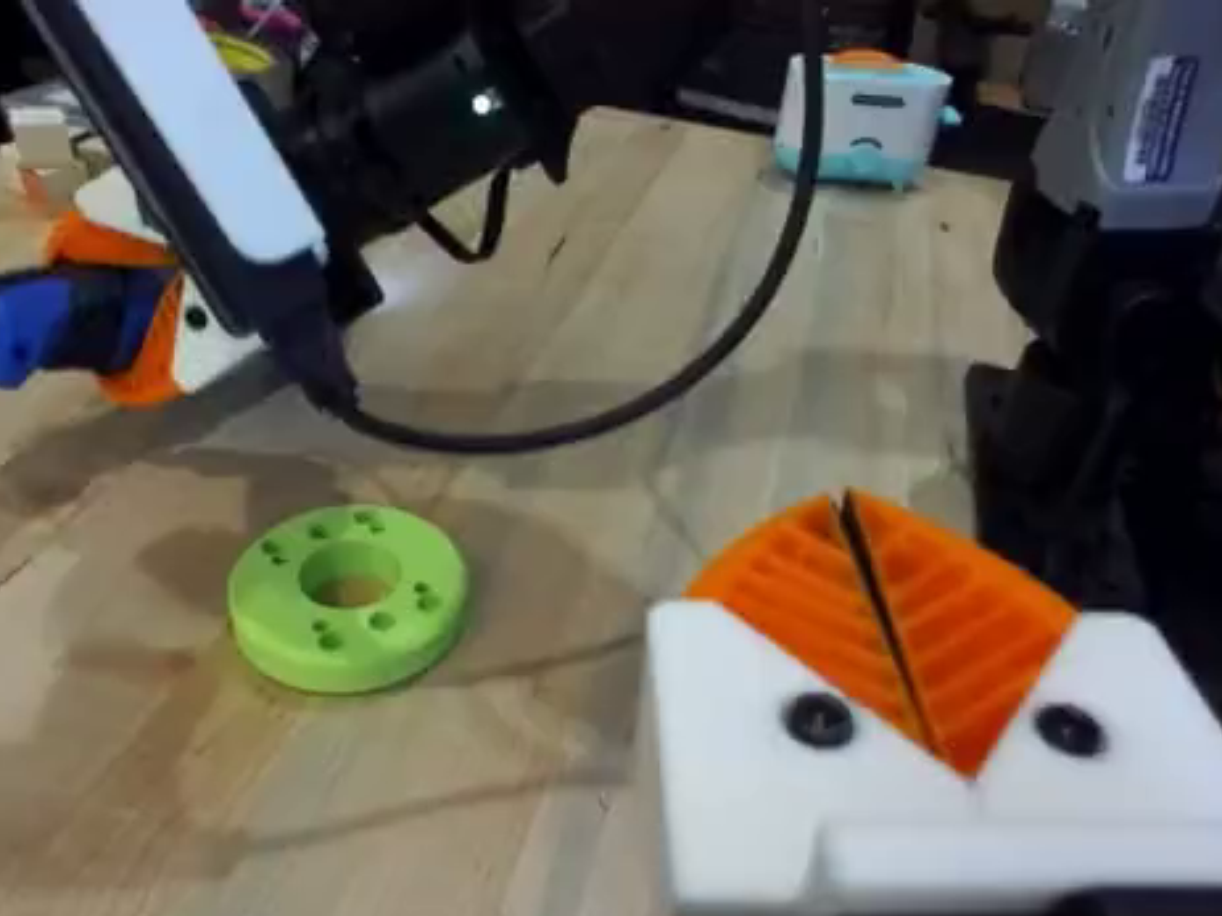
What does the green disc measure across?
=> 8.6 centimetres
